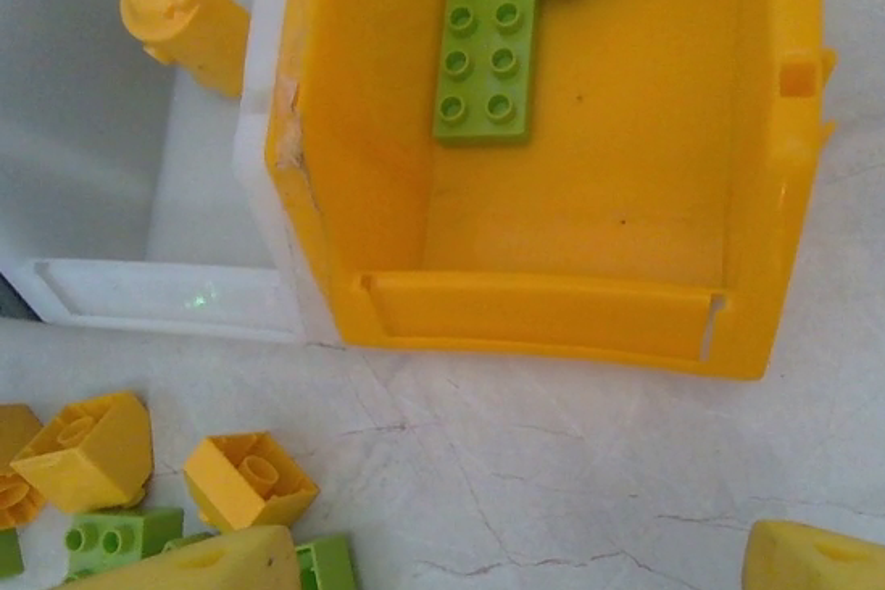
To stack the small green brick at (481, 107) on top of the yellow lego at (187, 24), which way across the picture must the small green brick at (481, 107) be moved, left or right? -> left
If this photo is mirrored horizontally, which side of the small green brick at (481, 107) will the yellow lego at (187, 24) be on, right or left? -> right
